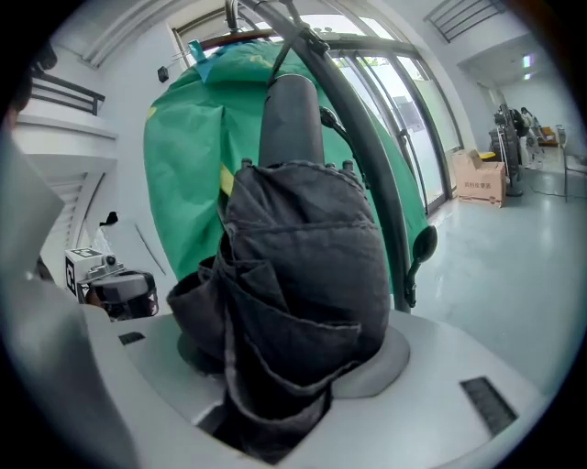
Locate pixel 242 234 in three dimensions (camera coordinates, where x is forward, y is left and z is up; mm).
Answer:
(63, 24, -1)

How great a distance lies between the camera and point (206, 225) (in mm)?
143

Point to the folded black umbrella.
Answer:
[293, 276]

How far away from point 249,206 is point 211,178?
108 mm

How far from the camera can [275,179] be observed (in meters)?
0.066

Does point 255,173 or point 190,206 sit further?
point 190,206

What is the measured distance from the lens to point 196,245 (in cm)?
13.6

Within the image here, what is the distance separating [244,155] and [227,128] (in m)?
0.054

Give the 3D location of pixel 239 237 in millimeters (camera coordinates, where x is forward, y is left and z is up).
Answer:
(63, 26, -3)

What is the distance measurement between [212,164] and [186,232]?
0.258 ft

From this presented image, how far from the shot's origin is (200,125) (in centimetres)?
12.2

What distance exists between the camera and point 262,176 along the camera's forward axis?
0.067 meters

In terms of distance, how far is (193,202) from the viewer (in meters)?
0.127

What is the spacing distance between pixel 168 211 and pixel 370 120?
215 millimetres

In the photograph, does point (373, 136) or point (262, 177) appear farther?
point (373, 136)

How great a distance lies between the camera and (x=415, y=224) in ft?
0.883

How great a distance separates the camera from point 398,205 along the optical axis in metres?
0.108

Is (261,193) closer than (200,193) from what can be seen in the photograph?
Yes
